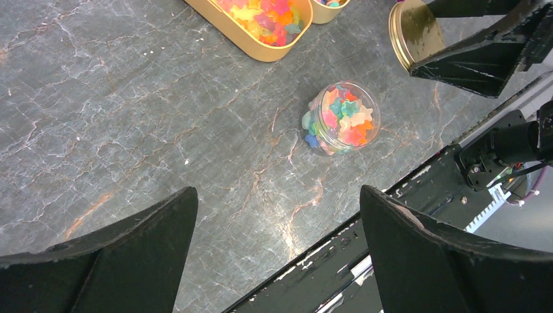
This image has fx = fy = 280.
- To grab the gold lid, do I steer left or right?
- right
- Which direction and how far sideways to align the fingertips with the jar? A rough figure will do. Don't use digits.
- right by seven centimetres
